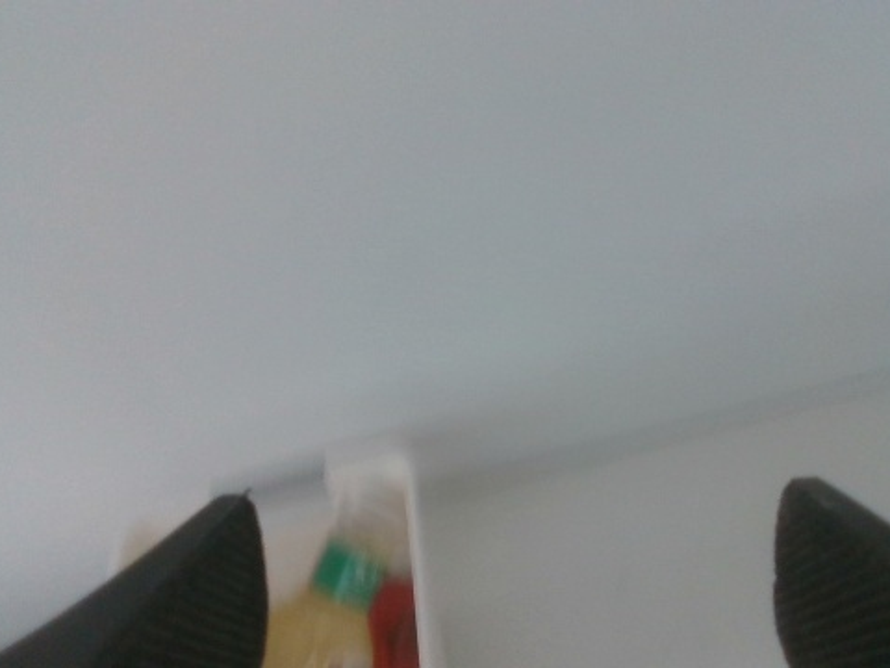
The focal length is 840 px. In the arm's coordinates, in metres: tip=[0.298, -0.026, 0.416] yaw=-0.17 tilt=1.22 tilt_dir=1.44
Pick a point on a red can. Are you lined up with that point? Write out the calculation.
Red can: at (392, 622)
Where the gripper would land if lowered vertically: below the image
Error right in the image ≈ -0.111 m
Error up in the image ≈ 0.199 m
Image right, in the arm's axes = (cos(yaw), sin(yaw)) = (cos(-0.17), sin(-0.17)) = (0.986, -0.169)
Image up, in the arm's axes = (-sin(yaw), cos(yaw)) = (0.169, 0.986)
Move = error right × image right + error up × image up = -0.111 × (0.986, -0.169) + 0.199 × (0.169, 0.986) = (-0.076, 0.215) m
Target = tip + move = (0.298, -0.026) + (-0.076, 0.215) = (0.222, 0.189) m
Distance to move = √((-0.076)² + 0.215²) = 0.228 m
Lined up (within 0.02 m)? 0.228 ≥ 0.02, so no
